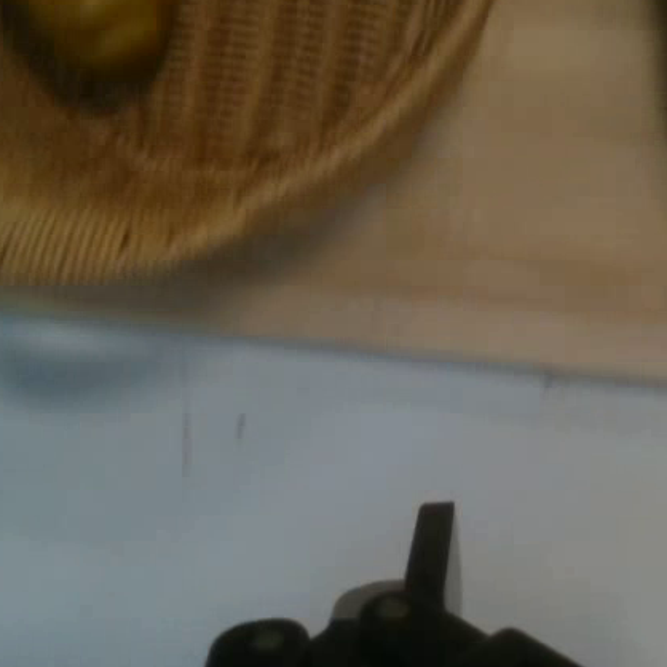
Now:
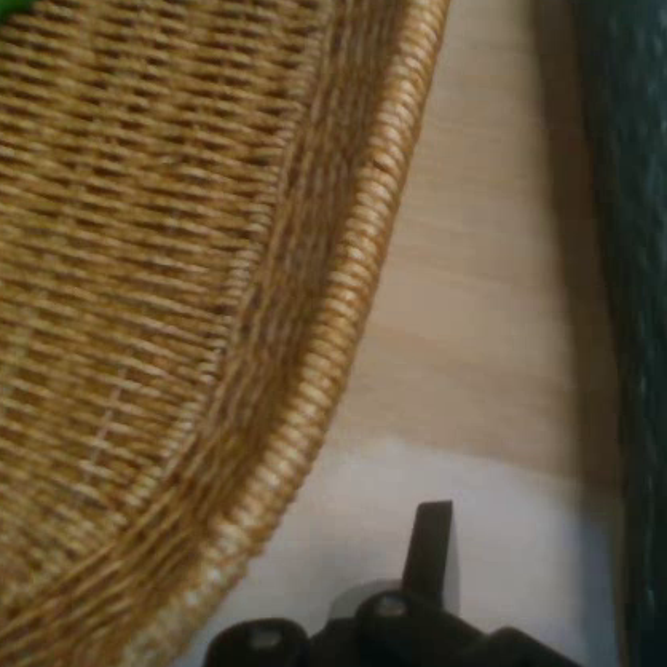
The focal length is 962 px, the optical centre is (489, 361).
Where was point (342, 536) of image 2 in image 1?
[508, 80]
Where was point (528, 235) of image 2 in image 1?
out of view
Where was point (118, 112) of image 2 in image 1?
out of view
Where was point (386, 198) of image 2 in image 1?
out of view
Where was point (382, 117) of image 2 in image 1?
out of view
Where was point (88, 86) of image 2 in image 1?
out of view
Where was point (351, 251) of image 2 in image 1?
out of view
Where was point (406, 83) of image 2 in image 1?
out of view
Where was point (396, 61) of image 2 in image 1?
out of view
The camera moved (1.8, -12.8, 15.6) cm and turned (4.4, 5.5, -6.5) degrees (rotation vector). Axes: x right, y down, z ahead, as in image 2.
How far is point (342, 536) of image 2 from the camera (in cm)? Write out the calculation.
Same point in image 1: (508, 80)
Lens distortion: small
With the camera's turn undone = (508, 80) rotated by (-4.4, -5.5, 6.5) degrees = (443, 157)
Disparity in y = 157 − 536 = -379 px
Pixels from centre = 157 − 361 = -204 px
Depth = (focal length × move down − pixels from centre × move ahead) / disparity = (962 × (-12.8) − (-204) × 15.6) / (-379) = (-12313.6 − (-3182.4)) / (-379) = -9131.2 / (-379) = 24.1 cm
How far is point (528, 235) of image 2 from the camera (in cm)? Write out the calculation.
Same point in image 1: out of view, so can't triangulate
Estimated depth ≈ 26.2 cm
